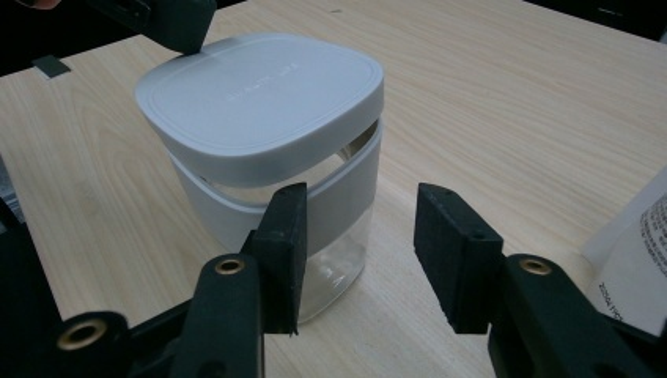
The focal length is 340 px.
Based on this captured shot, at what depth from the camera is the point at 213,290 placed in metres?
0.061

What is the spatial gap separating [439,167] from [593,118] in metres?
0.160

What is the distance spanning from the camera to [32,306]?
20.1 centimetres

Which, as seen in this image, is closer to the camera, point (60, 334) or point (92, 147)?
point (60, 334)

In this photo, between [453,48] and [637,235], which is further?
[453,48]

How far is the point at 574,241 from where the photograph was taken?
216 mm

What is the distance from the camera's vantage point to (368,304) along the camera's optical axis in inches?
7.45

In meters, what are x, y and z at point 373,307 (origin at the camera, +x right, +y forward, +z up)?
(0.023, 0.188, -0.065)

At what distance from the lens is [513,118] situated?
0.973ft

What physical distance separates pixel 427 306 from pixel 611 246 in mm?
107

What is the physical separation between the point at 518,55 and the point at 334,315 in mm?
345

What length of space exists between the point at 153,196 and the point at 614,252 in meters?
0.280

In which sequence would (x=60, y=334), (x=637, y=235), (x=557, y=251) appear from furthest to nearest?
(x=557, y=251), (x=637, y=235), (x=60, y=334)

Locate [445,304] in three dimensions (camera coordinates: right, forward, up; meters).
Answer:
(0.028, 0.084, -0.028)

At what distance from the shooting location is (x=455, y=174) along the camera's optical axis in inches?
9.98

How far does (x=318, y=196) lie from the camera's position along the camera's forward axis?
0.101 meters

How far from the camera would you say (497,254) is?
0.073 metres
